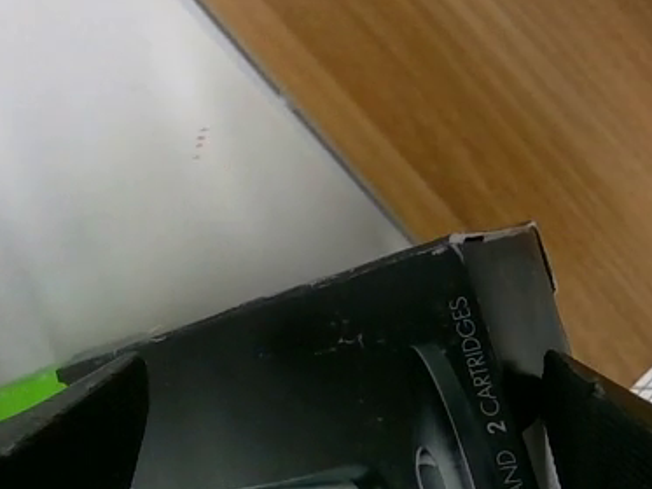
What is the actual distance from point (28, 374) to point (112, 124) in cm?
10.7

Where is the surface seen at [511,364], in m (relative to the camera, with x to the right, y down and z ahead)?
(0.037, 0.024, 0.133)

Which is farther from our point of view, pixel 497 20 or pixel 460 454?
pixel 497 20

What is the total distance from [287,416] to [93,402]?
5.1 centimetres

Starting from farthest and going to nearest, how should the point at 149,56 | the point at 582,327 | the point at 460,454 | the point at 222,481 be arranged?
the point at 149,56
the point at 582,327
the point at 222,481
the point at 460,454

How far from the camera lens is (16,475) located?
9.2cm

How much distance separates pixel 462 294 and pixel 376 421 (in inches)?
1.36

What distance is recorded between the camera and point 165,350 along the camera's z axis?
0.584 ft

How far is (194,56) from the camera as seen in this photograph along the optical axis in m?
0.297

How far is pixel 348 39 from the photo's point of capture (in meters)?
0.288

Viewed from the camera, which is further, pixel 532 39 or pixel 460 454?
pixel 532 39

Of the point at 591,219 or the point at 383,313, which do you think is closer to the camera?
the point at 383,313

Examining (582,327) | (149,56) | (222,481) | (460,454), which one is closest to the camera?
(460,454)

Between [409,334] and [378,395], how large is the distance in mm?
16

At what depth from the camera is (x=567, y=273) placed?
0.277 meters

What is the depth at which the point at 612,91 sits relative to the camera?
0.957 feet

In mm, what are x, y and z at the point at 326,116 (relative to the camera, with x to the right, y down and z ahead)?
(0, -52, 283)

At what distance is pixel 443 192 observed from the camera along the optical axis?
0.280 m

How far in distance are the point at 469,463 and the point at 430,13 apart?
0.703 ft

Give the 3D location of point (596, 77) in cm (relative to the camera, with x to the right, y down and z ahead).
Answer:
(11.7, -7.2, 29.2)

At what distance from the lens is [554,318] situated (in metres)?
0.163

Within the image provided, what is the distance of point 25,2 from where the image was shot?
296 millimetres

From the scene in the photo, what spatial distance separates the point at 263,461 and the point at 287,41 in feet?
0.604
